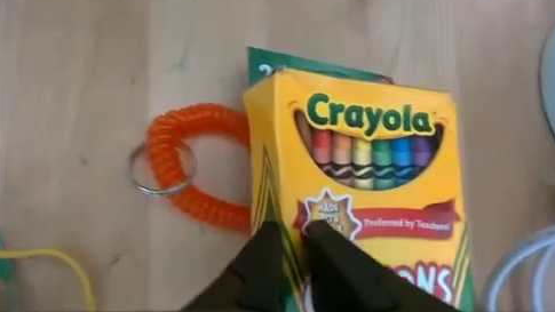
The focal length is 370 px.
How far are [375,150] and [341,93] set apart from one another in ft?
0.068

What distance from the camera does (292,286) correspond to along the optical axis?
0.097 metres

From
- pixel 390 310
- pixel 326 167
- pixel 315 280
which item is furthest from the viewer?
pixel 326 167

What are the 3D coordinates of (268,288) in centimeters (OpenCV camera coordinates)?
(-0.2, 2.4, 6.4)

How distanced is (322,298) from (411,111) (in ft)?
0.234

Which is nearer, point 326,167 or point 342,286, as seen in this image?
point 342,286

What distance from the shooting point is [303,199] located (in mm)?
104

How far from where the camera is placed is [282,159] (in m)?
0.104

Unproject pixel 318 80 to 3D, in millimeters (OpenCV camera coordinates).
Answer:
(12, -23, 113)

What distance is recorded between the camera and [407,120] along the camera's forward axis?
123mm

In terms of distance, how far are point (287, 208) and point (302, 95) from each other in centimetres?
3.4

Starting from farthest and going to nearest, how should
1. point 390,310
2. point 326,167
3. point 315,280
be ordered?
point 326,167 > point 315,280 > point 390,310

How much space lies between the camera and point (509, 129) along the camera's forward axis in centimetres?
19.3

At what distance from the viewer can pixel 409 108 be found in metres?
0.124

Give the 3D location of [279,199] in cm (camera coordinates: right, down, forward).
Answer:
(0.0, 1.2, 10.2)

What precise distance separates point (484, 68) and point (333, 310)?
0.532 feet

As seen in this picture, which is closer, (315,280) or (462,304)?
(315,280)

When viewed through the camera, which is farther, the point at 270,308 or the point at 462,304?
the point at 462,304

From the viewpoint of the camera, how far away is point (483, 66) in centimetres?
18.7

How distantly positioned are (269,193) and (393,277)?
4.6 centimetres

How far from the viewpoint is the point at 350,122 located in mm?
115

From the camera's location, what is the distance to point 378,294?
0.063m

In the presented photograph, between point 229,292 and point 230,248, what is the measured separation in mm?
70
